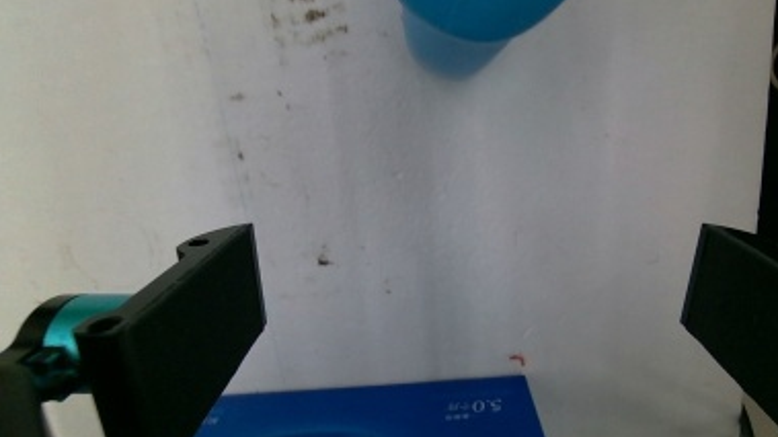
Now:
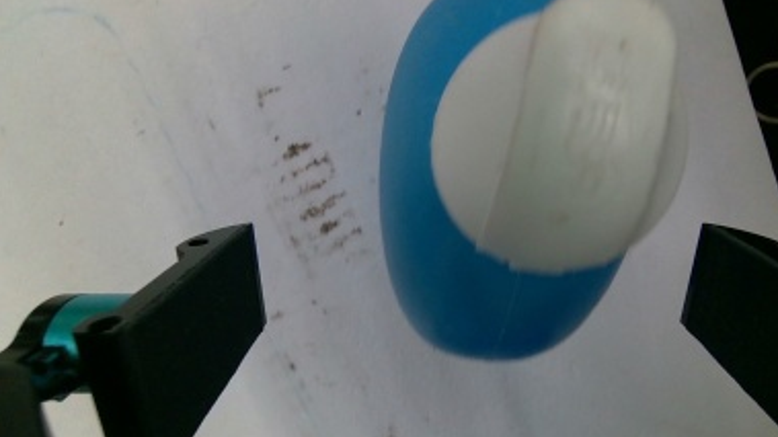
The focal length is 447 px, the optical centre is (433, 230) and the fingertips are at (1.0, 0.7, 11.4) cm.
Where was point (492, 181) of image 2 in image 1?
out of view
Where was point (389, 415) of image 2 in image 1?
[325, 233]
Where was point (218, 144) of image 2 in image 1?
out of view
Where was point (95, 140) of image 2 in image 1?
out of view
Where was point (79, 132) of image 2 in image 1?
out of view
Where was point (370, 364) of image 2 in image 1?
[320, 175]
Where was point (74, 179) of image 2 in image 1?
out of view
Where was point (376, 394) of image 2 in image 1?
[318, 209]
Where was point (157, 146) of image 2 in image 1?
out of view
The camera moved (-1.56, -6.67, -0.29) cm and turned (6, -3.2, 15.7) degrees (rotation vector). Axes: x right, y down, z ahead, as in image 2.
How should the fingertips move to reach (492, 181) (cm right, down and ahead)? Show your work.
In image 1: out of view, so can't triangulate
Estimated depth ~ 11.9 cm
Right of the camera = (x - centre x) * depth / focal length = (492 - 433) * 11.9 / 447 = 1.6 cm
Down from the camera = (y - centre y) * depth / focal length = (181 - 230) * 11.9 / 447 = -1.3 cm
From the fingertips = (right, down, depth) - fingertips = (1.6, -1.3, 11.9) - (1.0, 0.7, 11.4) = (0.6, -2.0, 0.5) cm
Between the fingers? maybe
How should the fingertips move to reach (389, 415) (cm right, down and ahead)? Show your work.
In image 1: (325, 233)
Lens distortion: small
With the camera's turn undone = (325, 233) rotated by (-6, 3.2, -15.7) degrees = (361, 305)
Disparity in y = 305 - 415 = -110 px
Pixels from centre = 305 - 230 = 75 px
Depth = (focal length * move down - pixels from centre * move ahead) / disparity = (447 * (-6.67) - 75 * (-0.29)) / (-110) = (-2981.49 - (-21.75)) / (-110) = -2959.74 / (-110) = 26.9 cm
Right of the camera = (x - centre x) * depth / focal length = (389 - 433) * 26.9 / 447 = -2.6 cm
Down from the camera = (y - centre y) * depth / focal length = (415 - 230) * 26.9 / 447 = 11.1 cm
From the fingertips = (right, down, depth) - fingertips = (-2.6, 11.1, 26.9) - (1.0, 0.7, 11.4) = (-3.6, 10.4, 15.5) cm
Between the fingers? no
